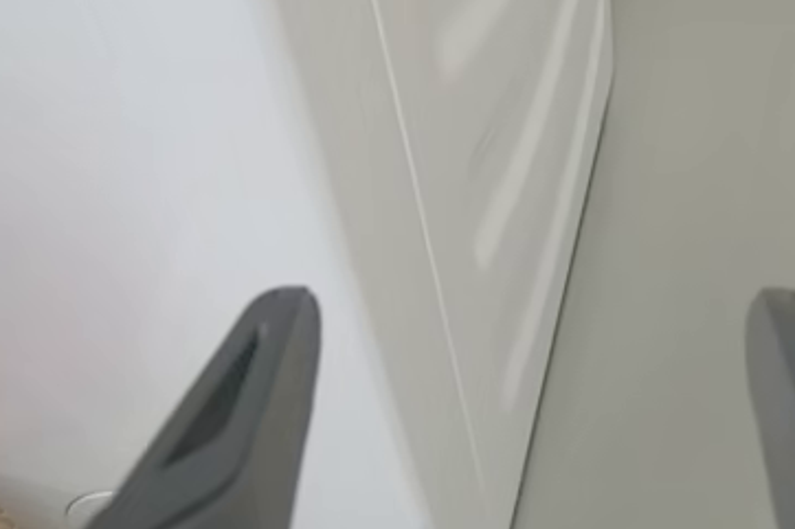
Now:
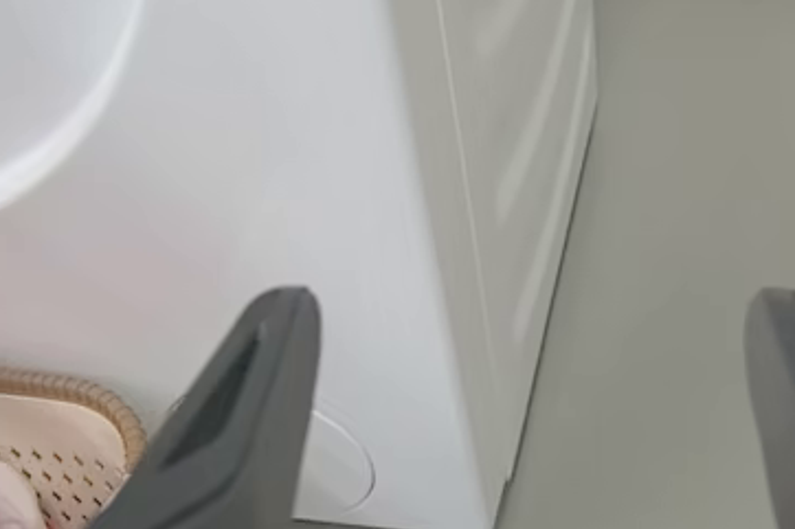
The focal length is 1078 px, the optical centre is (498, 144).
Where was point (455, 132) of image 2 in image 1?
[408, 182]
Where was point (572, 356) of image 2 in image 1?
[577, 403]
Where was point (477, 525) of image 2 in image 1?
out of view
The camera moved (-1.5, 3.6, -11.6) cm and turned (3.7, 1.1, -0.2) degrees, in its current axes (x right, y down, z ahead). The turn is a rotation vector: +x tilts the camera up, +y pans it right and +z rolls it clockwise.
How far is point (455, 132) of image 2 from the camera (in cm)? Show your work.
Match in image 1: (408, 182)
Lens distortion: small
Corrected for the turn = (408, 182) rotated by (-3.7, -1.1, 0.2) degrees = (386, 252)
Shift in y = 252 - 132 = 120 px
Pixels from centre = 252 - 144 = 108 px
Depth = (focal length · move down - pixels from centre · move ahead) / shift = (1078 · 3.6 - 108 · (-11.6)) / 120 = (3880.8 - (-1252.8)) / 120 = 5133.6 / 120 = 42.8 cm
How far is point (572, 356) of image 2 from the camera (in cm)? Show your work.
Match in image 1: (577, 403)
Lens distortion: small
Corrected for the turn = (577, 403) rotated by (-3.7, -1.1, 0.2) degrees = (556, 478)
Shift in y = 478 - 356 = 122 px
Pixels from centre = 478 - 144 = 334 px
Depth = (focal length · move down - pixels from centre · move ahead) / shift = (1078 · 3.6 - 334 · (-11.6)) / 122 = (3880.8 - (-3874.4)) / 122 = 7755.2 / 122 = 63.6 cm
